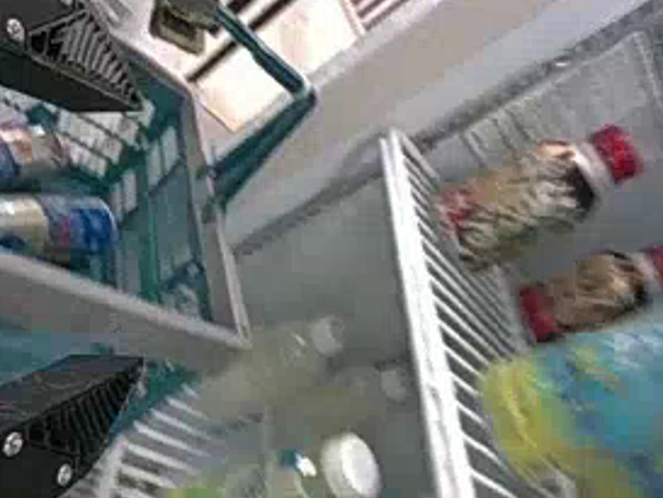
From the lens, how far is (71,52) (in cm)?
13.7

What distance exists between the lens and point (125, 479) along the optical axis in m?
0.419

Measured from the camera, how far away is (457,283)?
38.1cm

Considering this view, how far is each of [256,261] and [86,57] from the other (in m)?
0.392

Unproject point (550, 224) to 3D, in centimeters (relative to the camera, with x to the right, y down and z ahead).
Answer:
(14.2, -1.6, 34.6)

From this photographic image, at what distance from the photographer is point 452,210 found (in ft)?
1.197

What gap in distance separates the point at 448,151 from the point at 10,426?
15.15 inches

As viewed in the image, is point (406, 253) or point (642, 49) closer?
point (406, 253)

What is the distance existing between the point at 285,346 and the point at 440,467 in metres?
0.255

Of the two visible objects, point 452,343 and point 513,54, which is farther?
point 513,54

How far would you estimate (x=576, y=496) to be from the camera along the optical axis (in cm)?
35.2

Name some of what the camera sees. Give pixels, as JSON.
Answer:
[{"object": "basket", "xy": [78, 292]}]

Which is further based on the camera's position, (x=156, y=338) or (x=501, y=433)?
(x=156, y=338)

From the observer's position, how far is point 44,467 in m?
0.126

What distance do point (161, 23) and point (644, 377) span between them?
1.004ft

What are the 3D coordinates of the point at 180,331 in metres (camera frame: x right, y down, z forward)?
(-0.090, 0.049, 0.316)

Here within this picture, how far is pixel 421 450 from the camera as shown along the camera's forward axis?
596mm

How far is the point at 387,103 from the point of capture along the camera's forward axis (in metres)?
0.406
